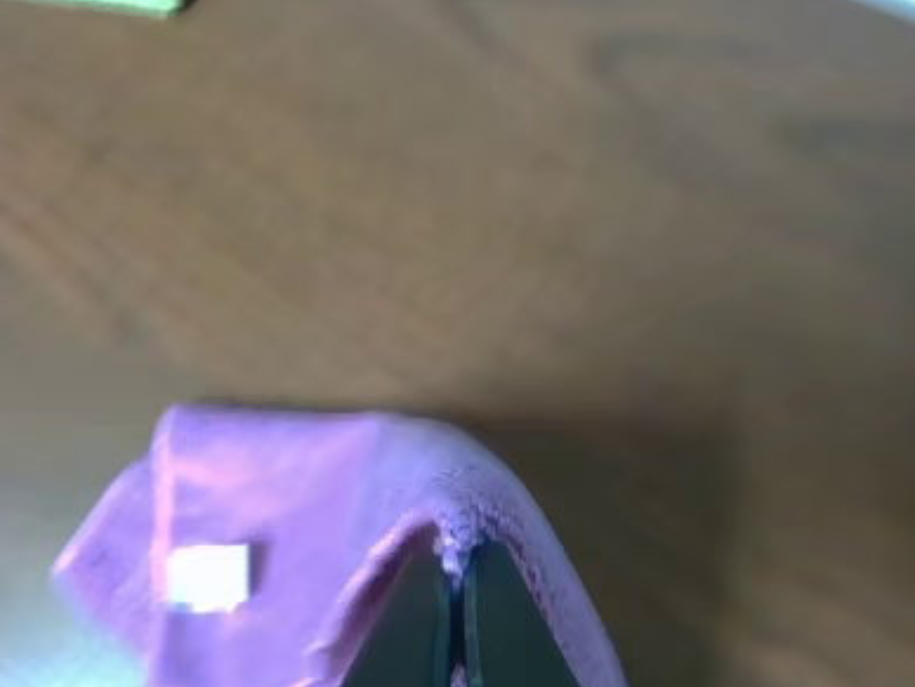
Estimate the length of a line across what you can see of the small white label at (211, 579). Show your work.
Real size ≈ 3.3 cm
Opposite edges: (166, 579), (248, 579)
Size in pixels = 248 − 166 = 82 px
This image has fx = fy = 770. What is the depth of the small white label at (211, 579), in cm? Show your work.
Depth = focal length × real size ÷ size in pixels = 770 × 3.3 ÷ 82 = 31.0 cm
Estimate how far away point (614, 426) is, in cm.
32.9
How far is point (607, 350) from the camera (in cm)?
34.1
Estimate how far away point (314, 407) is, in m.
0.34
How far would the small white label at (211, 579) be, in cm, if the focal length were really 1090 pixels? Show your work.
Depth = focal length × real size ÷ size in pixels = 1090 × 3.3 ÷ 82 = 43.9 cm
